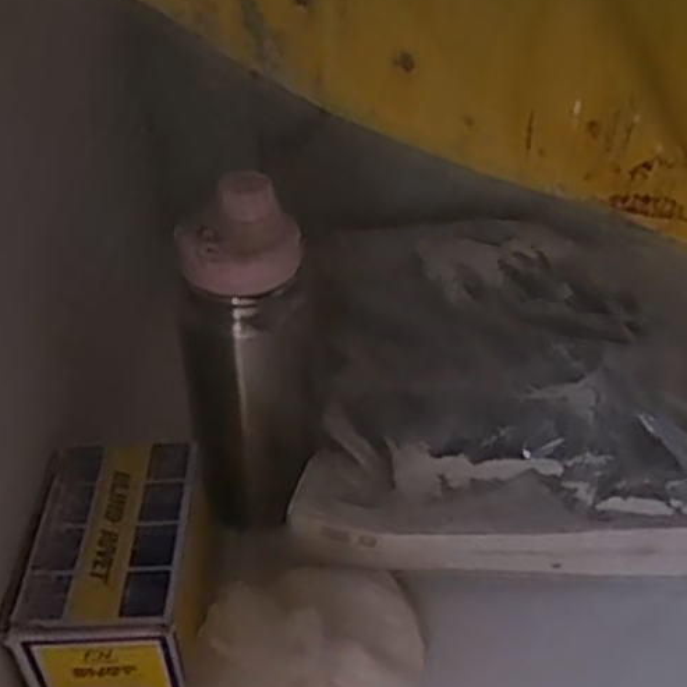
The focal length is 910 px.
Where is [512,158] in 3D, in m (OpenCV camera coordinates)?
(0.044, -0.048, 0.234)

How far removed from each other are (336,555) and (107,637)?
156mm

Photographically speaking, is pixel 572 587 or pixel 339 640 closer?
pixel 339 640

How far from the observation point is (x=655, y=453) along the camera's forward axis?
57.1 cm

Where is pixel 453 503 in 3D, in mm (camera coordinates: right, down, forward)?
(69, 100, 559)

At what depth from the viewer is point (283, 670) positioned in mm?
481

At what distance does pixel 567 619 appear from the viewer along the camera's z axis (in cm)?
57.0

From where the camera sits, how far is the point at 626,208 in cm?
22.9

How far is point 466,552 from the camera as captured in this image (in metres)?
0.563

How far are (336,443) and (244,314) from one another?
13.6 cm

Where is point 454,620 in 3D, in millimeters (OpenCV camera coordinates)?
(70, 174, 560)

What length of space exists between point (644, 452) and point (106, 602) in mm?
337

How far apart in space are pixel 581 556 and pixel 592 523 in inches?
1.18

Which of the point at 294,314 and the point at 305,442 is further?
the point at 305,442

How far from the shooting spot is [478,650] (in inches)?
21.57

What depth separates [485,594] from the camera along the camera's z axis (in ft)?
1.885

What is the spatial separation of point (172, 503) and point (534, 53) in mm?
380

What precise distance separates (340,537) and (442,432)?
10.8 centimetres

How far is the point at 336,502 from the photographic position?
548 millimetres

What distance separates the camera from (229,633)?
493 mm
